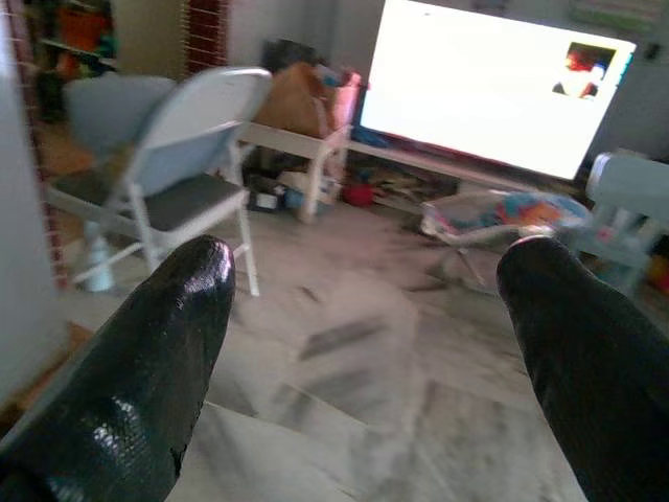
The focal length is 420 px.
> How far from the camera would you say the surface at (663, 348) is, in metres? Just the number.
0.061
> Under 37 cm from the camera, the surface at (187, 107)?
no
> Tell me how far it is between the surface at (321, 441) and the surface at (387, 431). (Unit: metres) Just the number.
0.171
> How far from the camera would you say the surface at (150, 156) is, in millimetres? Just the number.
878
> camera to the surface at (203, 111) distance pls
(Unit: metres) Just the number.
0.924
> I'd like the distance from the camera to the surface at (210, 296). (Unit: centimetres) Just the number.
8.4
